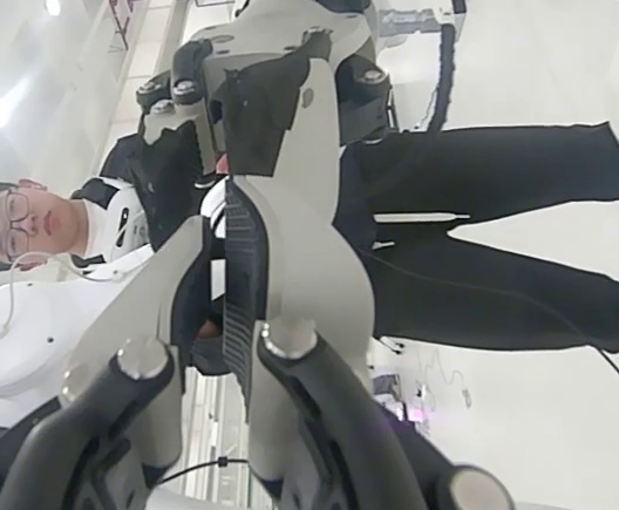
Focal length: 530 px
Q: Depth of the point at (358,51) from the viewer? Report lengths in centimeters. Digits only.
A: 20.5
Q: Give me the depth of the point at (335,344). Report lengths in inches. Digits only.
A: 3.9
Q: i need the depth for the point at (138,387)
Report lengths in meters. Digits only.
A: 0.082
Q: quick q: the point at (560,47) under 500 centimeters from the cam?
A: yes
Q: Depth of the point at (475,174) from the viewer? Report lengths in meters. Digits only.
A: 0.929
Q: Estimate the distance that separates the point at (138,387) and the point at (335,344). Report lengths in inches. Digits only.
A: 1.4
